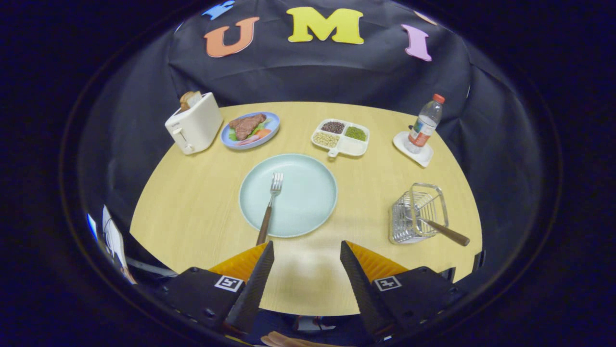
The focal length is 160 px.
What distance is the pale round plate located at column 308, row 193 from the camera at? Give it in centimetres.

33.0

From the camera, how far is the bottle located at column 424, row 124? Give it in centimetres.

32.3

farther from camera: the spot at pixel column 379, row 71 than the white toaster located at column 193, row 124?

yes

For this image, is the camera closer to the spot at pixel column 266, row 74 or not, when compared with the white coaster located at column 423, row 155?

no

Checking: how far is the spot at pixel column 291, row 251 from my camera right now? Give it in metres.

0.254

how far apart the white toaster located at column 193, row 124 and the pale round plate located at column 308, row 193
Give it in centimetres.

40.4

